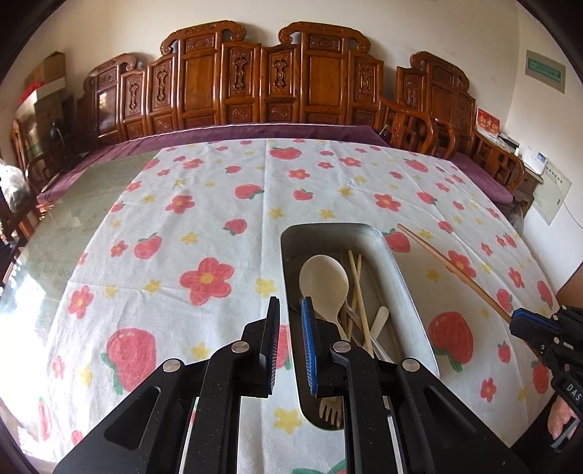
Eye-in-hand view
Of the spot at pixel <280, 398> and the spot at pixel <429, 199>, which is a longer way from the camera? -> The spot at pixel <429, 199>.
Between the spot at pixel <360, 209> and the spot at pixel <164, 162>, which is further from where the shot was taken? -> The spot at pixel <164, 162>.
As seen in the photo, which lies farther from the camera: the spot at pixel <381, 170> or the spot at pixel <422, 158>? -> The spot at pixel <422, 158>.
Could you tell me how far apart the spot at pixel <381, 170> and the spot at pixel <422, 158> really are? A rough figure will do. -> 11 inches.
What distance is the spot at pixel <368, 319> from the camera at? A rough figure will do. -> 9 inches.
